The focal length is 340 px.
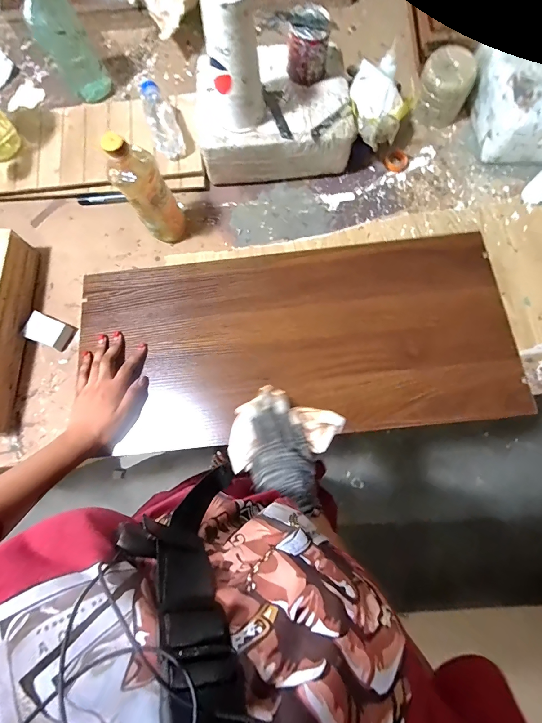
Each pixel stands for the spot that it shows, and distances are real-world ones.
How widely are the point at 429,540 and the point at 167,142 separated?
149.7 cm

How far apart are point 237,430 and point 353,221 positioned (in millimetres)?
439

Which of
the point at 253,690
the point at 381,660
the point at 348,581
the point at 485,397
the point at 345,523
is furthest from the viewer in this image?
the point at 345,523

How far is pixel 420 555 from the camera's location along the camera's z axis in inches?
50.72

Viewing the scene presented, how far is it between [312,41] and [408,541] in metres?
1.486

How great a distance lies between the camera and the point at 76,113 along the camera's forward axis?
26.47 inches

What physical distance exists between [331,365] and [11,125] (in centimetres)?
75.8

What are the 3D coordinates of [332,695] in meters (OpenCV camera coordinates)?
(0.031, 0.165, 0.168)

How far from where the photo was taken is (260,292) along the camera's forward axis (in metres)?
0.583

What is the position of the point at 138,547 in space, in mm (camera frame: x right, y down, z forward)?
(-85, 119, 217)

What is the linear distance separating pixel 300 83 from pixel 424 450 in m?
1.254

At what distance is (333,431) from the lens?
20.05 inches

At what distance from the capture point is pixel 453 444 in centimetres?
134.8

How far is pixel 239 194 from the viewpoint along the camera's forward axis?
657mm

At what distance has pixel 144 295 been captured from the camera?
0.599 m

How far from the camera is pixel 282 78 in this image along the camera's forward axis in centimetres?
59.3

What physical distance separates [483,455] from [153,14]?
165.7 centimetres

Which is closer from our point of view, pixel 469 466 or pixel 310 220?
pixel 310 220

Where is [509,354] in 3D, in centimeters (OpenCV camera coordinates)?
(37.8, -1.2, 53.9)

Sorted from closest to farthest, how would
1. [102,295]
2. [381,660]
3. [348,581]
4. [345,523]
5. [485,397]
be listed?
[381,660]
[348,581]
[485,397]
[102,295]
[345,523]

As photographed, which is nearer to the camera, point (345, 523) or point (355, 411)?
point (355, 411)

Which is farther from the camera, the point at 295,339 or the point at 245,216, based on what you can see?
the point at 245,216

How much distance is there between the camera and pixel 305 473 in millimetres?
475
